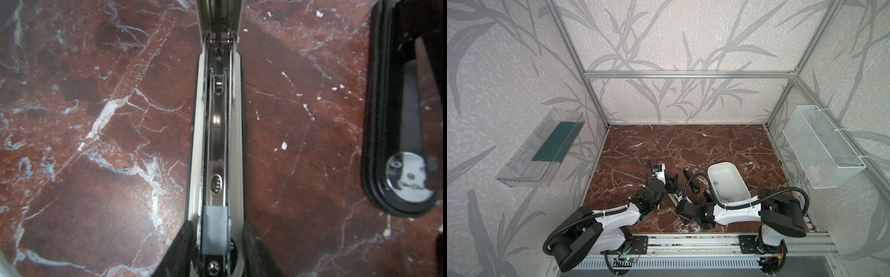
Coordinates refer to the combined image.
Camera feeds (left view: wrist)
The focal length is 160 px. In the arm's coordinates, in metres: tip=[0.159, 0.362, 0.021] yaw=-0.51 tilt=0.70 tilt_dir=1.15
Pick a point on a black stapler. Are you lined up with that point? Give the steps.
Black stapler: at (393, 124)
Where the gripper would land if it went straight down: (213, 228)
Error right in the image ≈ 0.120 m
Error up in the image ≈ 0.060 m
Image right, in the arm's axes = (cos(yaw), sin(yaw)) = (cos(-0.51), sin(-0.51)) = (0.873, -0.488)
Image up, in the arm's axes = (-sin(yaw), cos(yaw)) = (0.488, 0.873)
Move = error right * image right + error up * image up = 0.120 * (0.873, -0.488) + 0.060 * (0.488, 0.873) = (0.134, -0.006) m
New position = tip + move = (0.159, 0.362) + (0.134, -0.006) = (0.293, 0.356) m
Length of the move = sqrt(0.134^2 + (-0.006)^2) = 0.134 m
Lined up (within 0.02 m)? 0.134 >= 0.02, so no
